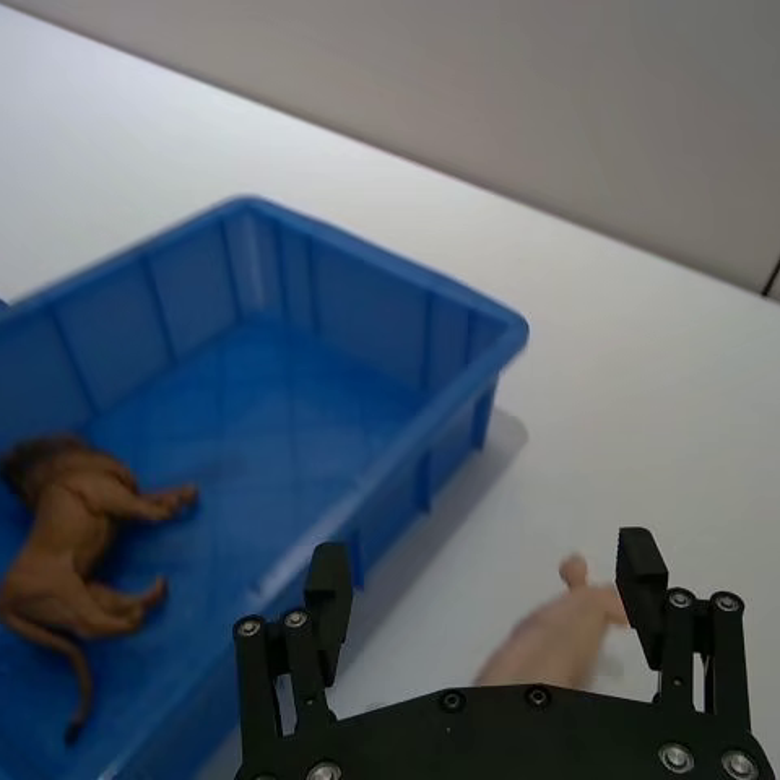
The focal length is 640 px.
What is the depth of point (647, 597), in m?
0.153
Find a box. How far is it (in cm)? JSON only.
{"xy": [387, 260], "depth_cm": 30.8}
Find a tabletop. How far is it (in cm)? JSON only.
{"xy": [762, 421], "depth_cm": 36.1}
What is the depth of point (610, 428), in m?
0.344
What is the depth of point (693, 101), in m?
0.414
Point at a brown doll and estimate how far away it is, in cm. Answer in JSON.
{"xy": [69, 535], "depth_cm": 22.8}
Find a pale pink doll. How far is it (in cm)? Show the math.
Location: (548, 636)
Edges: (525, 617), (595, 671)
Size in pixels = √((595 − 525)² + (671 − 617)²) = 88 px
Real size ≈ 2.8 cm
Depth = focal length × real size ÷ size in pixels = 640 × 2.8 ÷ 88 = 20.4 cm
